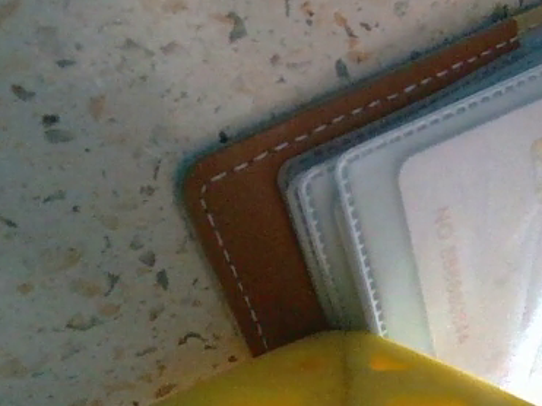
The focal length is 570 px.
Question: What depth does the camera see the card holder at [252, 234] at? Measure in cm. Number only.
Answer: 8.0

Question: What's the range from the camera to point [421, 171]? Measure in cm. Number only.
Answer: 7.9

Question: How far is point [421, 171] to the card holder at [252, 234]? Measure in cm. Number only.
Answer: 2.5

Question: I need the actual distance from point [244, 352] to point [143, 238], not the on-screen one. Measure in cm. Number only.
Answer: 2.7

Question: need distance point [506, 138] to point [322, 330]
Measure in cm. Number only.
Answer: 4.1

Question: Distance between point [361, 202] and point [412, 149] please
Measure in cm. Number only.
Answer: 1.0

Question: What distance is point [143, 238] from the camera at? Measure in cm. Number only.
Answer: 7.7

